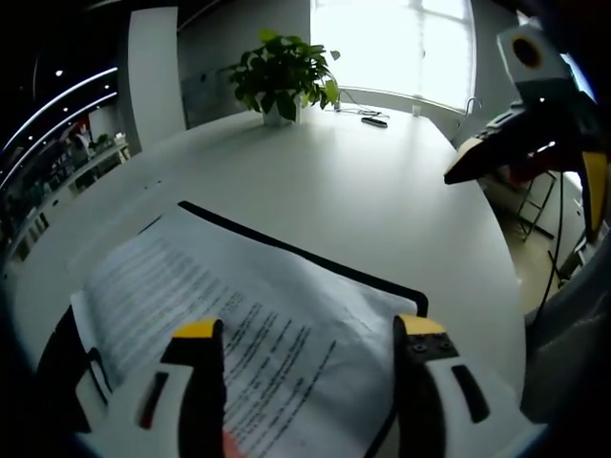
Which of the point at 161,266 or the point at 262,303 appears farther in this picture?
the point at 161,266

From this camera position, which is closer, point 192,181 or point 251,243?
point 251,243

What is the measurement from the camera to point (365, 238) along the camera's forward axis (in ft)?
0.63

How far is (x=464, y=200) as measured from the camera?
0.25 meters

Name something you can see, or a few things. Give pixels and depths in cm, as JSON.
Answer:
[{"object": "printed sheet", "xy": [238, 324], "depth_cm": 11.6}]

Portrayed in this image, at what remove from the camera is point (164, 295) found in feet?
0.42

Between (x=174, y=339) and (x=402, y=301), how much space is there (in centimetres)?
14.7

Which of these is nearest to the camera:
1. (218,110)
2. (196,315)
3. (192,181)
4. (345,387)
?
(345,387)

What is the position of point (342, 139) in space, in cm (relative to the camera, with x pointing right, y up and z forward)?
(8.5, 22.3, 46.4)

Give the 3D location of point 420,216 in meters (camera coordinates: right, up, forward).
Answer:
(0.137, 0.016, 0.219)

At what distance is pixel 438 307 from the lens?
0.419 ft

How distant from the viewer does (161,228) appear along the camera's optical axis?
7.83 inches

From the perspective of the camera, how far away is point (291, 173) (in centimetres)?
30.7

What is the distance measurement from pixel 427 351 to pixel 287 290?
9.8cm

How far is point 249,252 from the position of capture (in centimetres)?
16.7

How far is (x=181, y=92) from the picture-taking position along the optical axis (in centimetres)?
223.9

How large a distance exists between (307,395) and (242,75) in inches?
29.96

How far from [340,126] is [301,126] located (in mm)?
130
